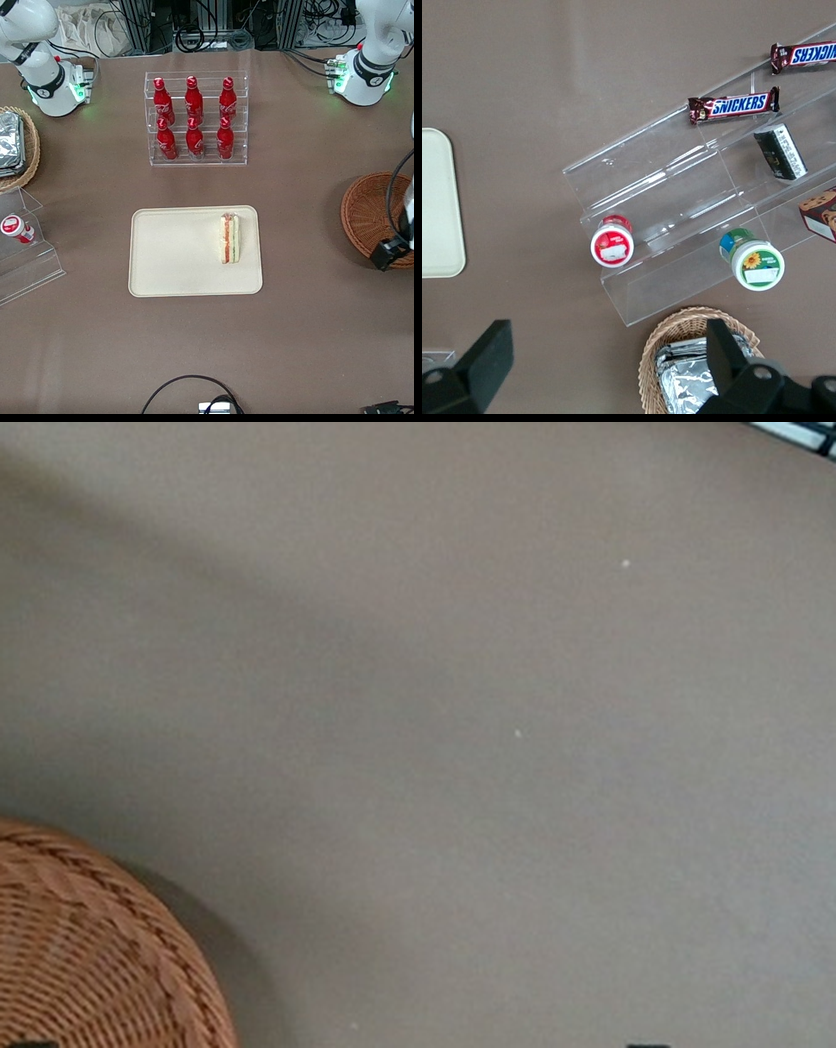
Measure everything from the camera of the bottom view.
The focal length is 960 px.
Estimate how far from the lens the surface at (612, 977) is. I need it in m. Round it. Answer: about 0.52 meters
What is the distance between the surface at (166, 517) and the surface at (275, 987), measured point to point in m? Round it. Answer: about 0.27 meters
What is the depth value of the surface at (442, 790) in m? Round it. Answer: about 0.53 meters
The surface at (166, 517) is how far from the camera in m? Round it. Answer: about 0.54 meters
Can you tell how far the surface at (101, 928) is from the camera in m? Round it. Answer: about 0.51 meters
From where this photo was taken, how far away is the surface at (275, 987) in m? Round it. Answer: about 0.52 meters
